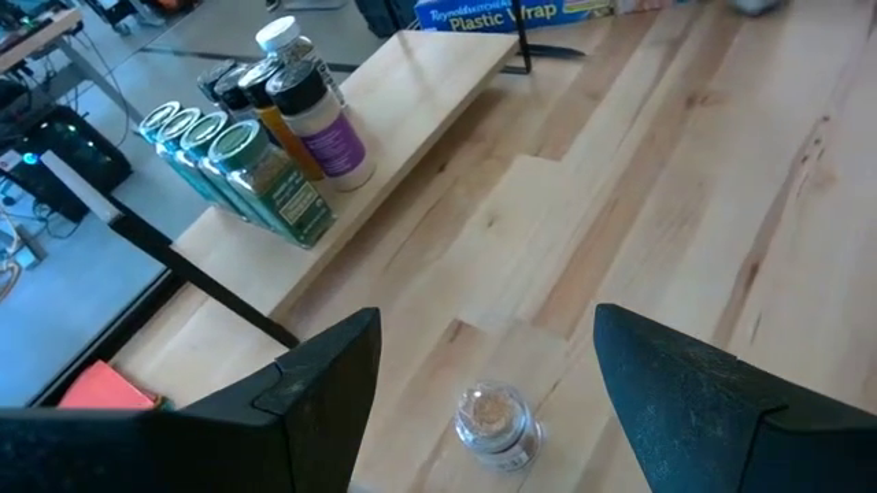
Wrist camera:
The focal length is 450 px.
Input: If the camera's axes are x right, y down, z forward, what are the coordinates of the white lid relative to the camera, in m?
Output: (-0.159, -0.216, 0.437)
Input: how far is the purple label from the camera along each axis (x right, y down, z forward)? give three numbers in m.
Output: (-0.091, -0.088, 0.385)
